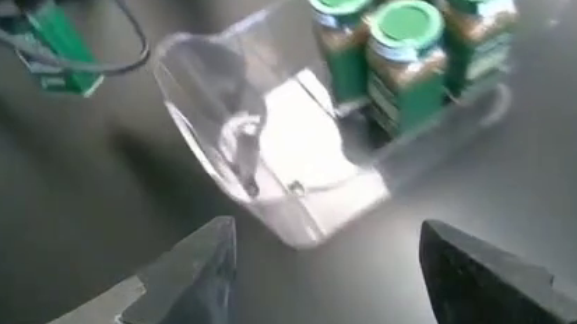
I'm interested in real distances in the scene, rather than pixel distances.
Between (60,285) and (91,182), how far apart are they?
0.333 feet

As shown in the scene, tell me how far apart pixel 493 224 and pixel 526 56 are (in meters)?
0.168

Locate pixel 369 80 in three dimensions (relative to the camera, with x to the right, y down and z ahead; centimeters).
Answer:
(6.2, -6.3, 34.9)

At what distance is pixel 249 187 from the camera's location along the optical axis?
1.299ft

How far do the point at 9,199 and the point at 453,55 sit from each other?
0.438 meters

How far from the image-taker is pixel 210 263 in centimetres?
8.5

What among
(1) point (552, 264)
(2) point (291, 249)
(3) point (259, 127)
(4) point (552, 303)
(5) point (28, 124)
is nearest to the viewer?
(4) point (552, 303)

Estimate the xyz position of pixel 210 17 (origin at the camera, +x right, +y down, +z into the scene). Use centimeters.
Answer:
(-9.2, -16.9, 52.9)

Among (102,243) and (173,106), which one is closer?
(173,106)

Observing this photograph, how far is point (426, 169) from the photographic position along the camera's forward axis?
0.366m

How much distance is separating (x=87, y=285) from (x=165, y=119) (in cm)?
17.4

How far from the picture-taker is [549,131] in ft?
1.180

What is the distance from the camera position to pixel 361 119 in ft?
1.319

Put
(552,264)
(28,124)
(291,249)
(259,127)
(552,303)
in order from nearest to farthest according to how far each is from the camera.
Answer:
1. (552,303)
2. (552,264)
3. (291,249)
4. (259,127)
5. (28,124)

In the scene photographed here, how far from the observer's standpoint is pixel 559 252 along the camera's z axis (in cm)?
31.2

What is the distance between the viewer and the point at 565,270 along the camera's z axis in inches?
12.01

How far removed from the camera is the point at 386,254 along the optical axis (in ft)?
1.111

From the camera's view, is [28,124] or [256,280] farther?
[28,124]

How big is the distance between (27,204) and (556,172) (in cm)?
47.3

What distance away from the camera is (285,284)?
0.344 m

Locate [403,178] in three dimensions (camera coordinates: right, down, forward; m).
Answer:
(0.091, 0.013, 0.363)

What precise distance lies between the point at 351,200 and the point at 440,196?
69mm

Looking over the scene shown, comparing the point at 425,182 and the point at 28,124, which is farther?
the point at 28,124
